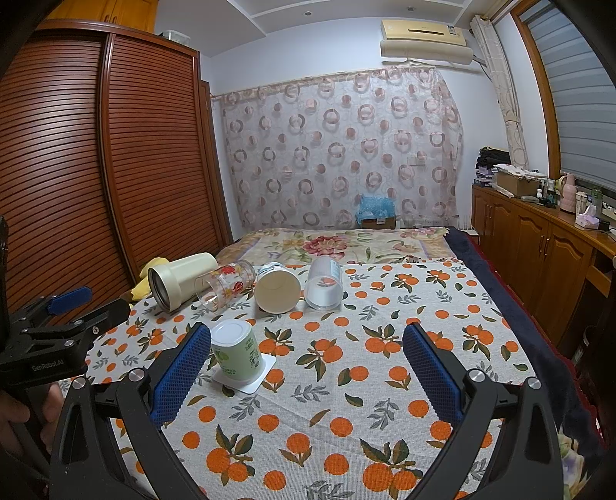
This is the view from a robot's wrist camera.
Input: Between point 433,173 and point 492,193, how far is it? (in meters) Use a full sentence.
Output: The Euclidean distance from point 492,193 to point 433,173 measures 0.60 metres.
Input: What is the distance between the camera and point 433,173? (in meters) Use a full sentence.
Output: From the lens, point 433,173 is about 1.85 metres away.
Input: How much is the distance from point 141,373 to point 426,133? (in meters) Use a full sentence.
Output: In the real scene, point 141,373 and point 426,133 are separated by 2.33 metres, point to point.
Input: For point 492,193 and point 282,179, whose distance to the camera is larger? Use a full sentence.
Output: Between point 282,179 and point 492,193, the one that lies farther from the camera is point 282,179.
Input: What distance is point 313,345 from the camera at? (in meters) Use a full sentence.
Output: Measured from the camera, point 313,345 is 0.29 metres away.
Input: Which of the two, point 141,373 or point 255,214, is further from the camera? Use a full sentence.
Output: As for point 141,373 and point 255,214, the farther away is point 255,214.
